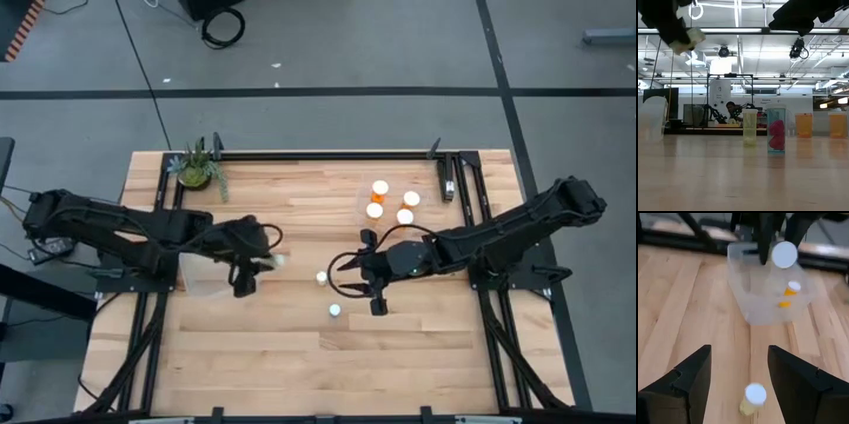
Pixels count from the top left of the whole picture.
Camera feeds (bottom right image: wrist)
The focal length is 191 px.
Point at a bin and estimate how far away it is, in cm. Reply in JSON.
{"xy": [773, 301], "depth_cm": 33.7}
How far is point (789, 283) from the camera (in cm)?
38.9
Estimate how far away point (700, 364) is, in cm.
7.8
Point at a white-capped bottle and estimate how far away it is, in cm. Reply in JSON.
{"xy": [754, 397], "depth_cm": 23.0}
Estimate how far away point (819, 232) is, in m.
2.874
